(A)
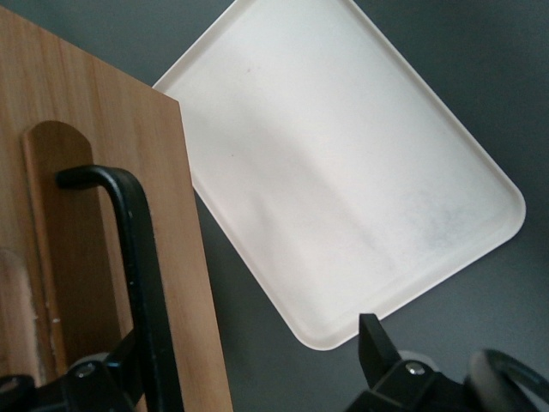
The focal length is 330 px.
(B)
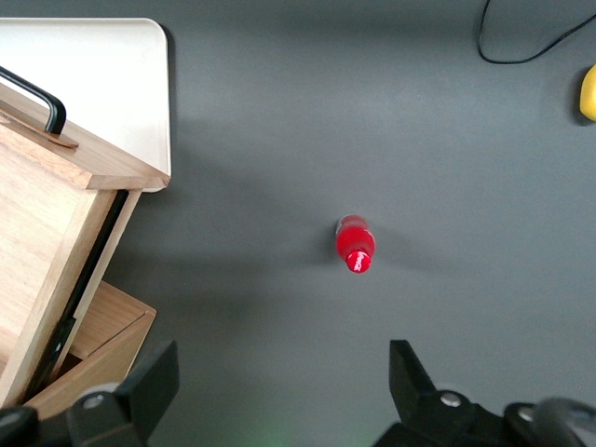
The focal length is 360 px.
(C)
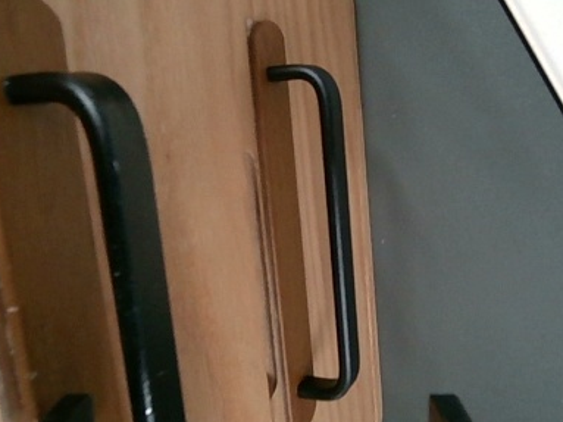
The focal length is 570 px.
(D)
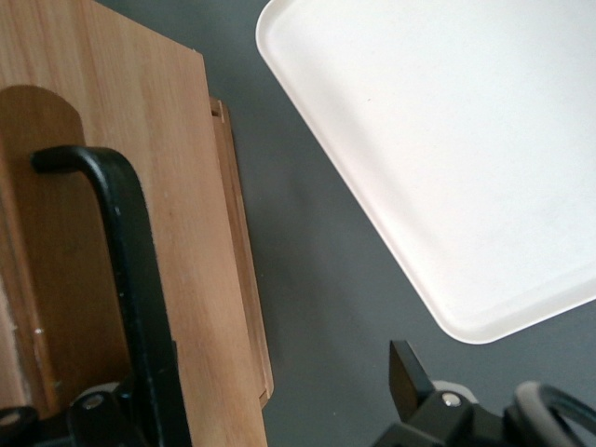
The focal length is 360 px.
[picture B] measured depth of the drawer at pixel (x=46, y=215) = 16 inches
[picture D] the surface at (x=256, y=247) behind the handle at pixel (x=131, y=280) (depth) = 12 inches
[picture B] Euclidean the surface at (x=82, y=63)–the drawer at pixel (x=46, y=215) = 12 inches
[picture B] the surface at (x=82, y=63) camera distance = 23 inches
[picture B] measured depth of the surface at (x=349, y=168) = 23 inches
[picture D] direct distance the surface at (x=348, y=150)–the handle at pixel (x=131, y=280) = 11 inches
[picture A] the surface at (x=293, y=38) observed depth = 15 inches
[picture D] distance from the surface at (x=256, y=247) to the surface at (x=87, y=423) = 13 inches
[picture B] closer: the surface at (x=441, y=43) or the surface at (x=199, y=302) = The surface at (x=441, y=43)
